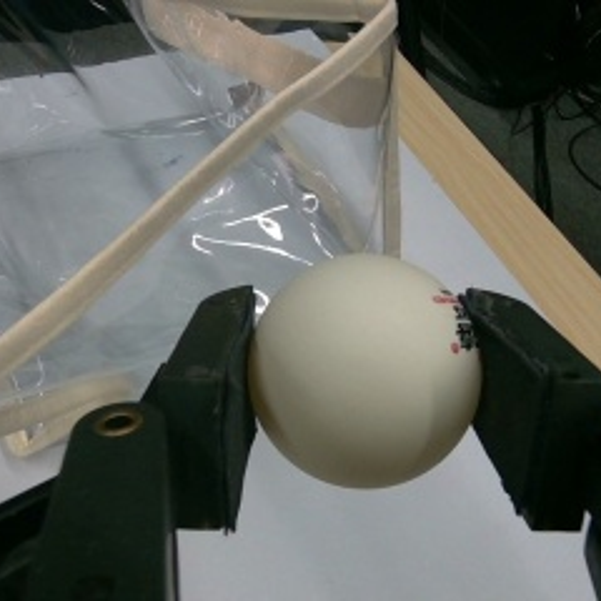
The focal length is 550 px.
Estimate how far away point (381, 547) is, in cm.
29.4
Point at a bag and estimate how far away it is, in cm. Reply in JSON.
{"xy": [51, 181], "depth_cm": 36.6}
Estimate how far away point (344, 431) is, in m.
0.081
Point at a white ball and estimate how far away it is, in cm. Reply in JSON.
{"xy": [364, 369], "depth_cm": 8.1}
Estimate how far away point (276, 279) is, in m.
0.366
